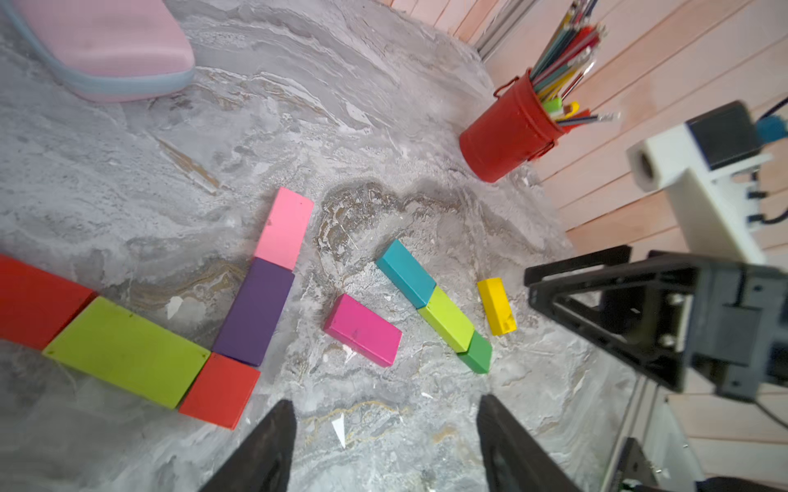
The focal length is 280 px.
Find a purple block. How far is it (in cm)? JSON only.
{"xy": [242, 342], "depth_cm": 16.5}
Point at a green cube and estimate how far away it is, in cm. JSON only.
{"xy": [477, 357], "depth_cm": 27.3}
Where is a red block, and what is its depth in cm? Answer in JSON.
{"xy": [214, 402], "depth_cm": 14.9}
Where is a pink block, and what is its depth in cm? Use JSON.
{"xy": [357, 326], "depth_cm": 21.1}
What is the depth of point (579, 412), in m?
0.367
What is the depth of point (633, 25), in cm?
49.2
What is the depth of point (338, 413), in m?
0.197
